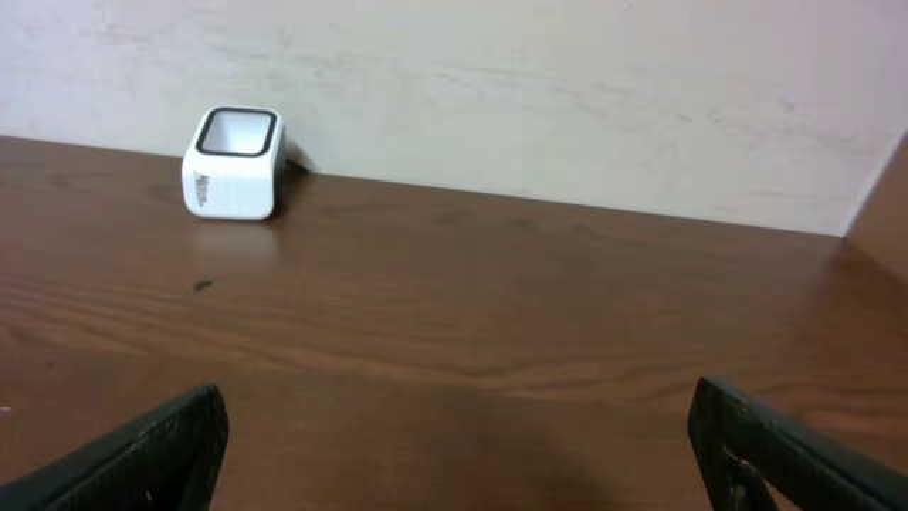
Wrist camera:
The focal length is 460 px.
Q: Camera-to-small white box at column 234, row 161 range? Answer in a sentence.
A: In camera coordinates, the small white box has a depth of 45.6 cm.
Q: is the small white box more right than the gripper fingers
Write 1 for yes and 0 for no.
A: 0
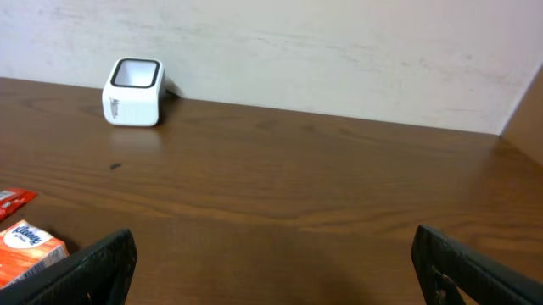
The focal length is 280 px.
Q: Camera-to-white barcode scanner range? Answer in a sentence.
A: In camera coordinates, the white barcode scanner has a depth of 45.1 cm.
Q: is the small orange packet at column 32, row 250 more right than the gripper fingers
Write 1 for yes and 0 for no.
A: 0
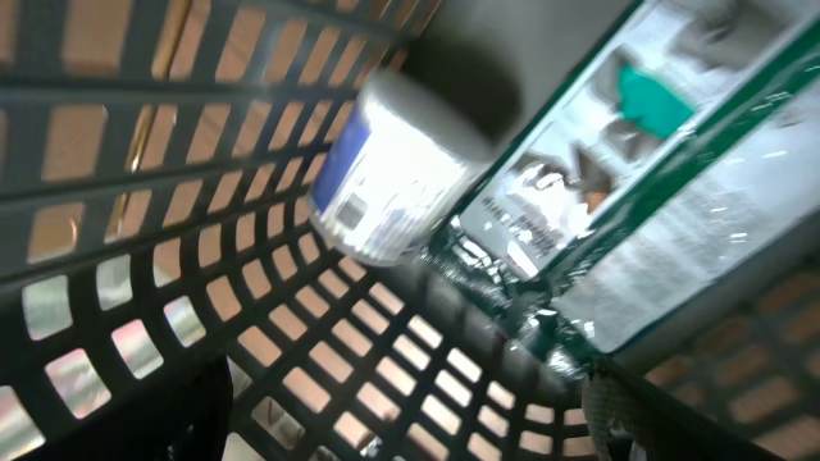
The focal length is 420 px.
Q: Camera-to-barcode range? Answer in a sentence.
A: In camera coordinates, the barcode has a depth of 22.0 cm.
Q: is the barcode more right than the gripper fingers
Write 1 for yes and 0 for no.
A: 0
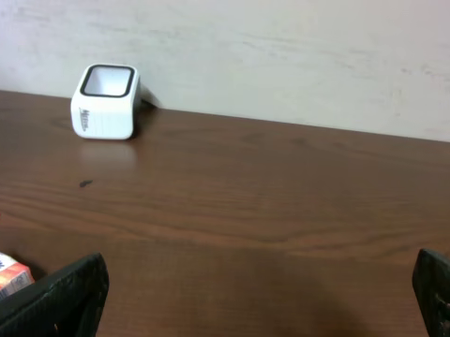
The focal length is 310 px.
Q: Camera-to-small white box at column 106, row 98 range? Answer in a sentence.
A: In camera coordinates, the small white box has a depth of 45.2 cm.
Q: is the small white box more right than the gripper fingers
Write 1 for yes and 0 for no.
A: 0
